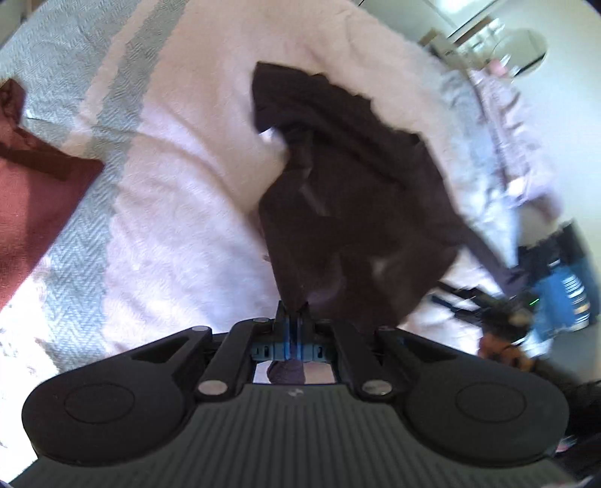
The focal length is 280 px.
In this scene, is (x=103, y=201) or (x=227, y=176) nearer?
(x=103, y=201)

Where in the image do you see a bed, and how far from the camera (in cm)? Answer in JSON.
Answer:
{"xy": [75, 244], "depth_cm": 22.1}

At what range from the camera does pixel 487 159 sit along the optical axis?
856mm

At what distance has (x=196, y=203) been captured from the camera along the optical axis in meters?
0.310

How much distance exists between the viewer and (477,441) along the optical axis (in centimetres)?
3.7

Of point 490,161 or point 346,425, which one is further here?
point 490,161

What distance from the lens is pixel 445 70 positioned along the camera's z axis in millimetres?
978

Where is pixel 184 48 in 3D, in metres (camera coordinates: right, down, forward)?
(-0.175, -0.315, 0.351)

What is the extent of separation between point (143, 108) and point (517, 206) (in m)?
1.241

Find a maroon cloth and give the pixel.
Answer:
[30,195]

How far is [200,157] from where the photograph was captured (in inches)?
13.22

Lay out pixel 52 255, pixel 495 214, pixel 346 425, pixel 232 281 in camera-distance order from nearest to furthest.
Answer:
pixel 346 425, pixel 52 255, pixel 232 281, pixel 495 214

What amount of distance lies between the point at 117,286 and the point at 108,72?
304mm

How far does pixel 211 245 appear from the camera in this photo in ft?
1.001

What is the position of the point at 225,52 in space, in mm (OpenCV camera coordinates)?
(-114, -324, 389)

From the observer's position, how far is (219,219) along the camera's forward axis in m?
0.319

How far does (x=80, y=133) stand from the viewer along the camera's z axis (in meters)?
0.250

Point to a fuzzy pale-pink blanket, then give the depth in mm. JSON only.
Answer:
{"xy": [180, 169], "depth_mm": 315}

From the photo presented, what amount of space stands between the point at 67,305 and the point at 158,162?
19.3 centimetres

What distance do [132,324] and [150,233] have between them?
0.096m
